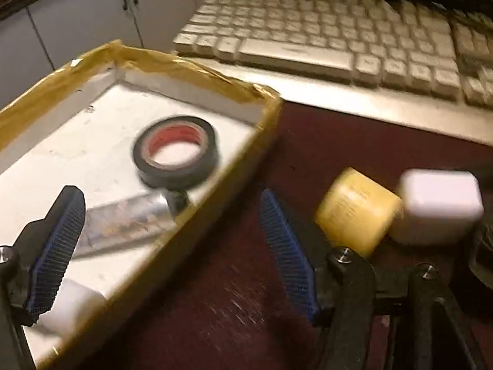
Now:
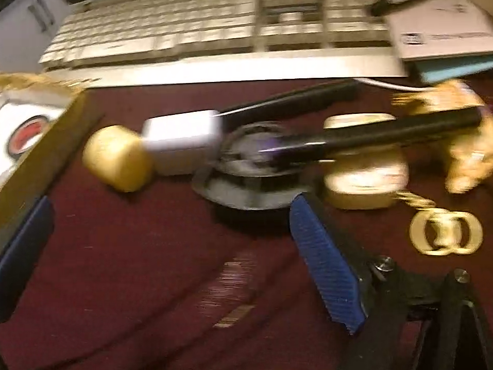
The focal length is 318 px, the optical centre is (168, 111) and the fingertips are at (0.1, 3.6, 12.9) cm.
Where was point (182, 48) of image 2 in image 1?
[386, 77]
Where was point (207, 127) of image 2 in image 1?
[474, 196]
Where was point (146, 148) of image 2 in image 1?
[411, 213]
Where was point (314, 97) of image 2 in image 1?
out of view
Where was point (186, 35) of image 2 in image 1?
[390, 63]
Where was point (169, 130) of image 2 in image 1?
[433, 193]
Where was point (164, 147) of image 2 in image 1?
[433, 215]
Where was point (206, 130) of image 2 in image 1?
[475, 200]
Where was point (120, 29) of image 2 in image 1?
[295, 30]
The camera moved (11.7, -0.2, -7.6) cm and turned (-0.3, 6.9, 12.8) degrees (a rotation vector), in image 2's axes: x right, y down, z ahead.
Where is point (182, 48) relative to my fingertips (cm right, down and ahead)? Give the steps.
In image 1: (386, 77)
Lens distortion: too large to triangulate
Depth by eye ≈ 29.3 cm
Right of the camera = (x − centre x) × depth ÷ focal length = (182 − 168) × 29.3 ÷ 318 = 1.3 cm
Down from the camera = (y − centre y) × depth ÷ focal length = (48 − 111) × 29.3 ÷ 318 = -5.8 cm
From the fingertips = (right, down, depth) − fingertips = (1.3, -5.8, 29.3) − (0.1, 3.6, 12.9) = (1.2, -9.4, 16.4) cm
Would closing now pinch that exact spot? no
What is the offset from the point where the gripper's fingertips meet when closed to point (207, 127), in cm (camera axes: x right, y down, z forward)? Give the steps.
In image 1: (474, 196)
Lens distortion: too large to triangulate
Depth by eye ≈ 18.5 cm
Right of the camera = (x − centre x) × depth ÷ focal length = (207 − 168) × 18.5 ÷ 318 = 2.3 cm
Down from the camera = (y − centre y) × depth ÷ focal length = (127 − 111) × 18.5 ÷ 318 = 0.9 cm
From the fingertips = (right, down, depth) − fingertips = (2.3, 0.9, 18.5) − (0.1, 3.6, 12.9) = (2.2, -2.7, 5.6) cm
Would closing now pinch that exact spot? no
